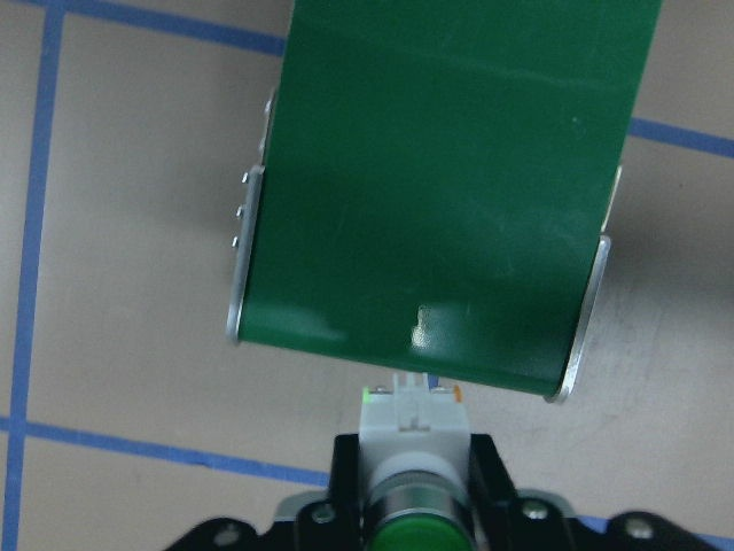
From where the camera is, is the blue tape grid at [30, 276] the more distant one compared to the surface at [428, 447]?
Yes
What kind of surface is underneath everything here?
A flat tan surface with blue lines
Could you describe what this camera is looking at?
The camera looks down past a black and white gripper with a round green part in the middle. Ahead of it is a large, smooth green panel or belt with metal strips along its sides. Below that is a tan surface crossed by blue lines.
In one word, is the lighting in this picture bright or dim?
Dim
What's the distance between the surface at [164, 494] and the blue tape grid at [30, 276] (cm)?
15.4
